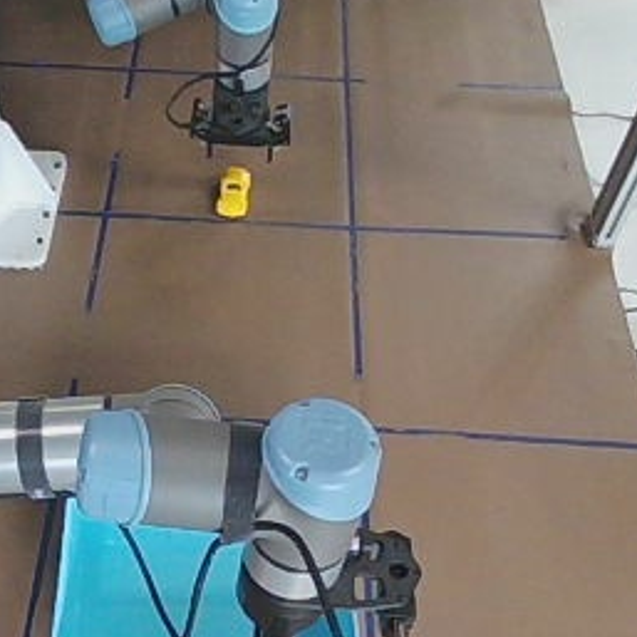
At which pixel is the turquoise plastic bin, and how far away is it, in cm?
(135, 606), 107.3 cm
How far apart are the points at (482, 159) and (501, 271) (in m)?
0.269
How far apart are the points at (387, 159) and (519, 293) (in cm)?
35.1
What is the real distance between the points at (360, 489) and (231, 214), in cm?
99.1
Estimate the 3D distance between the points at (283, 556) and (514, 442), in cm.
70.4
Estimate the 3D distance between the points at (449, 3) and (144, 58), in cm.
64.6
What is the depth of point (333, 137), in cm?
159.5
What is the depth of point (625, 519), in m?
1.156
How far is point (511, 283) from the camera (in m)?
1.395
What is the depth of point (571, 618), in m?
1.082
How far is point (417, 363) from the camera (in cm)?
130.5
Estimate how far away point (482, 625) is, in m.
1.076
